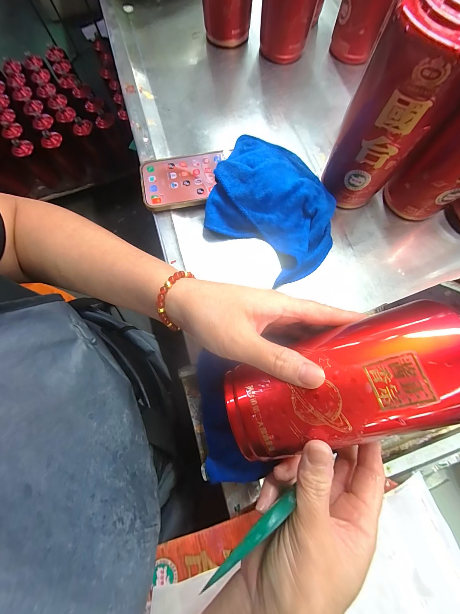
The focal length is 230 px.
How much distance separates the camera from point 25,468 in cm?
14.6

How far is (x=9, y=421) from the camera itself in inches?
5.69

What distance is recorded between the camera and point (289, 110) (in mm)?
357

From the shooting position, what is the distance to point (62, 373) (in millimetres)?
182

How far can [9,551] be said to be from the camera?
12.1cm

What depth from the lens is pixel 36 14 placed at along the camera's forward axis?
1.079m

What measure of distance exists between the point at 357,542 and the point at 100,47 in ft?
4.936

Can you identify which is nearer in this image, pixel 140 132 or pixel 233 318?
pixel 233 318

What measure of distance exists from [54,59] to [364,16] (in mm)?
1156

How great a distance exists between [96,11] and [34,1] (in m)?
0.322

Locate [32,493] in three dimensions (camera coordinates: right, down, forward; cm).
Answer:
(-12.1, 11.4, 14.3)

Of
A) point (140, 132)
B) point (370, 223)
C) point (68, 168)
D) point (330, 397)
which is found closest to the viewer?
point (330, 397)

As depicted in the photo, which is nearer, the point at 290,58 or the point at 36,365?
the point at 36,365

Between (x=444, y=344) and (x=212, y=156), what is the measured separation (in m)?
0.333

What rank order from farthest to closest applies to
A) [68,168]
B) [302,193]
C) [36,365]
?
1. [68,168]
2. [302,193]
3. [36,365]

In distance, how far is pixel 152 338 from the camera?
38.8 centimetres

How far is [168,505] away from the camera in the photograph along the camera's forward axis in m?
0.318

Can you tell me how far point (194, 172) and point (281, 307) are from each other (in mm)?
244

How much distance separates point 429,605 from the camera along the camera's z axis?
0.201 meters

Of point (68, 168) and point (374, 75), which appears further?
point (68, 168)

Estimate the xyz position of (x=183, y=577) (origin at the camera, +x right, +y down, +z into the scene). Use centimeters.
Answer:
(-4.2, 24.3, 21.2)

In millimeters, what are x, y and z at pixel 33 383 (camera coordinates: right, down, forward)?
(-137, 53, 164)

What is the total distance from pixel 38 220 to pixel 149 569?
31.6 centimetres
